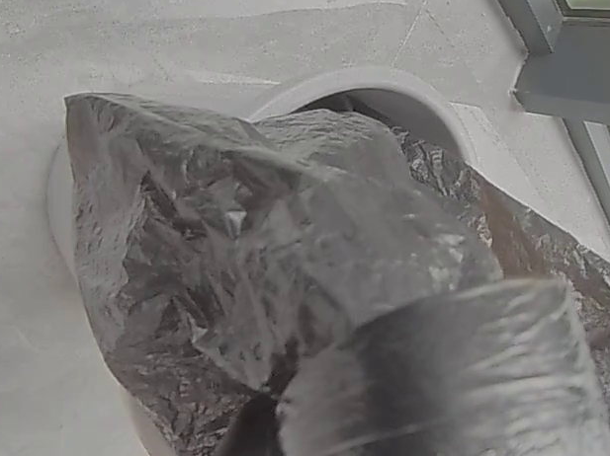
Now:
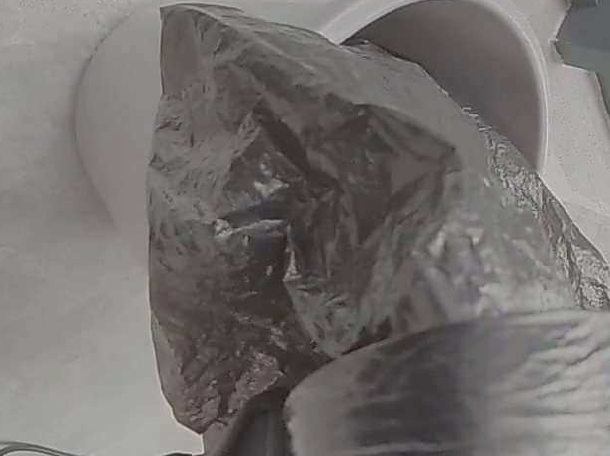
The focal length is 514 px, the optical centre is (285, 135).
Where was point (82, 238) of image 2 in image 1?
[60, 313]
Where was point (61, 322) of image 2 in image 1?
[44, 393]
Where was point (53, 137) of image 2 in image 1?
[28, 220]
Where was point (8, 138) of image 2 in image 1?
out of view
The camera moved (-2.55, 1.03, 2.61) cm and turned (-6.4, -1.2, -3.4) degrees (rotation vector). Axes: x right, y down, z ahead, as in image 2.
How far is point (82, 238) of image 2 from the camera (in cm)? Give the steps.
Same point in image 1: (60, 313)
Lens distortion: too large to triangulate
Depth ≈ 37.9 cm
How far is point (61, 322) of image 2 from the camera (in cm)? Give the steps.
Same point in image 1: (44, 393)
Lens distortion: too large to triangulate
Depth ≈ 38.8 cm
